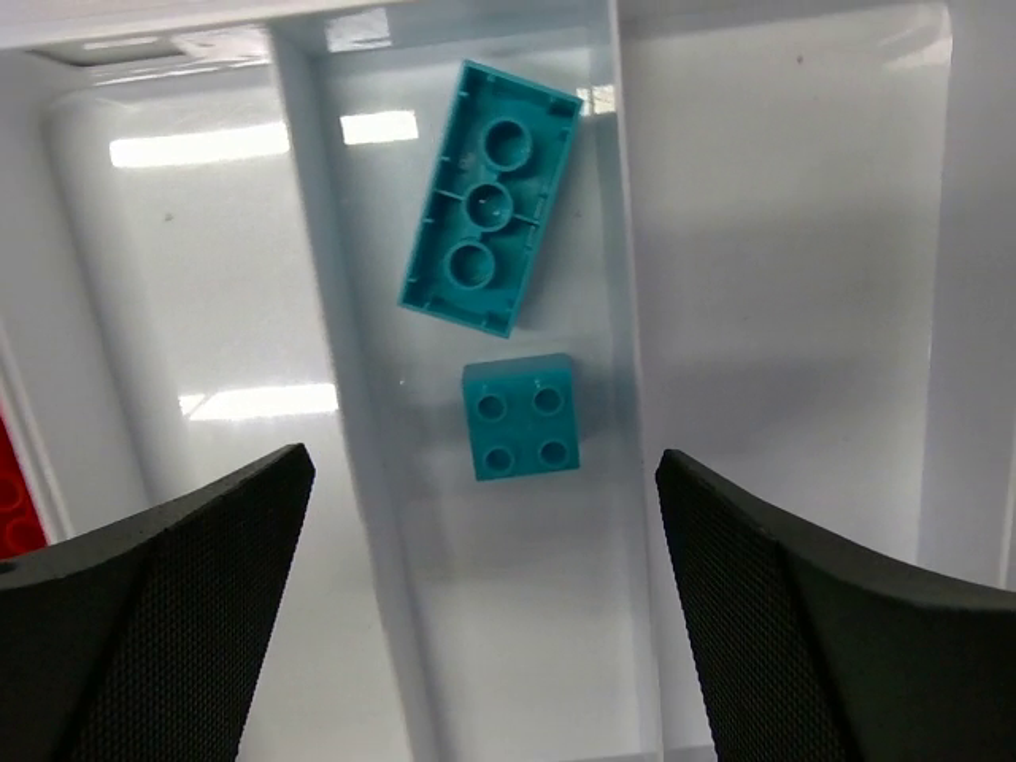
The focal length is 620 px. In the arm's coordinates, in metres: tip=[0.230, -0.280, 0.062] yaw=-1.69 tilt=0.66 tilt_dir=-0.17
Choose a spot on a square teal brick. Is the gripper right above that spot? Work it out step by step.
Square teal brick: pixel (521, 416)
Going straight down, the gripper lands at: (481, 423)
Error right in the image: about 0.011 m
Error up in the image: about 0.001 m
Image right, in the arm's axes = (cos(yaw), sin(yaw)) = (cos(-1.69), sin(-1.69)) = (-0.119, -0.993)
Image up, in the arm's axes = (-sin(yaw), cos(yaw)) = (0.993, -0.119)
Move = error right * image right + error up * image up = 0.011 * (-0.119, -0.993) + 0.001 * (0.993, -0.119) = (0.000, -0.011) m
Target = tip + move = (0.230, -0.280) + (0.000, -0.011) = (0.230, -0.291) m
Distance to move = sqrt(0.000^2 + (-0.011)^2) = 0.011 m
Lined up (within 0.02 m)? 0.011 < 0.02, so yes
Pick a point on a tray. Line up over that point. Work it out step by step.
Tray: pixel (329, 318)
Going straight down, the gripper lands at: (481, 423)
Error right in the image: about -0.042 m
Error up in the image: about 0.029 m
Image right, in the arm's axes = (cos(yaw), sin(yaw)) = (cos(-1.69), sin(-1.69)) = (-0.119, -0.993)
Image up, in the arm's axes = (-sin(yaw), cos(yaw)) = (0.993, -0.119)
Move = error right * image right + error up * image up = -0.042 * (-0.119, -0.993) + 0.029 * (0.993, -0.119) = (0.034, 0.038) m
Target = tip + move = (0.230, -0.280) + (0.034, 0.038) = (0.264, -0.242) m
Distance to move = sqrt(0.034^2 + 0.038^2) = 0.051 m
Lined up before moving (within 0.02 m)? 0.051 >= 0.02, so no
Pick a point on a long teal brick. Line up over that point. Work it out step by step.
Long teal brick: pixel (484, 199)
Going straight down, the gripper lands at: (481, 423)
Error right in the image: about 0.001 m
Error up in the image: about 0.062 m
Image right, in the arm's axes = (cos(yaw), sin(yaw)) = (cos(-1.69), sin(-1.69)) = (-0.119, -0.993)
Image up, in the arm's axes = (-sin(yaw), cos(yaw)) = (0.993, -0.119)
Move = error right * image right + error up * image up = 0.001 * (-0.119, -0.993) + 0.062 * (0.993, -0.119) = (0.061, -0.008) m
Target = tip + move = (0.230, -0.280) + (0.061, -0.008) = (0.291, -0.288) m
Distance to move = sqrt(0.061^2 + (-0.008)^2) = 0.062 m
Lined up before moving (within 0.02 m)? 0.062 >= 0.02, so no
